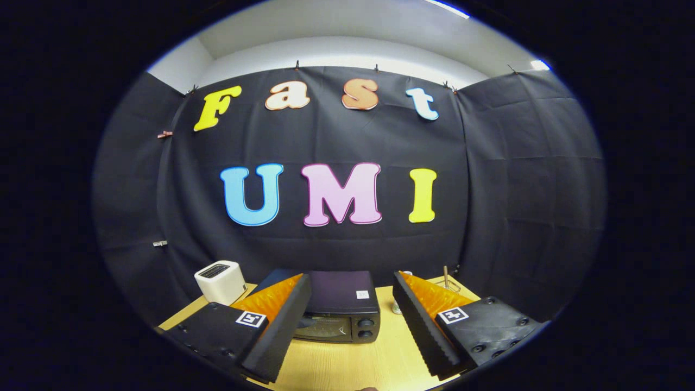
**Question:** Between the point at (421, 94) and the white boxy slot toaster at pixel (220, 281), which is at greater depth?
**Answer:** point at (421, 94)

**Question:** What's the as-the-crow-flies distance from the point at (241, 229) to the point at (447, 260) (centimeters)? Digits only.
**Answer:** 117.0

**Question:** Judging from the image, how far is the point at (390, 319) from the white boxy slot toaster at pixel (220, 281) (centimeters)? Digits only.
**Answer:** 59.4

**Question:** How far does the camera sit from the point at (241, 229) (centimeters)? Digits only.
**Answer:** 74.3

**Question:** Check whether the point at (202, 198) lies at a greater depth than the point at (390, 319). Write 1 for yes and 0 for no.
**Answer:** 1

